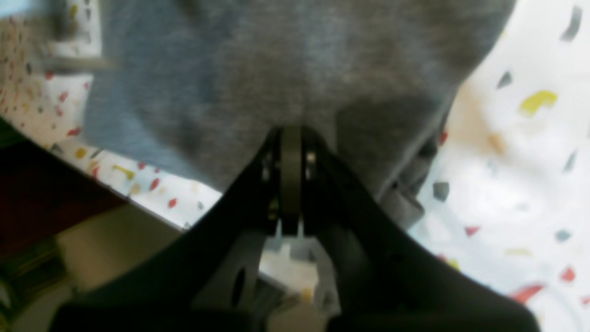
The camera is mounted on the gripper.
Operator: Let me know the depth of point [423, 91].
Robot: 99 mm
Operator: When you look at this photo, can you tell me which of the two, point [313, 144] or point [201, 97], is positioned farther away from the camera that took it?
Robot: point [201, 97]
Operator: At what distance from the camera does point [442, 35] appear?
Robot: 94 mm
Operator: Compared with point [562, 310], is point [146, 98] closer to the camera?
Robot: no
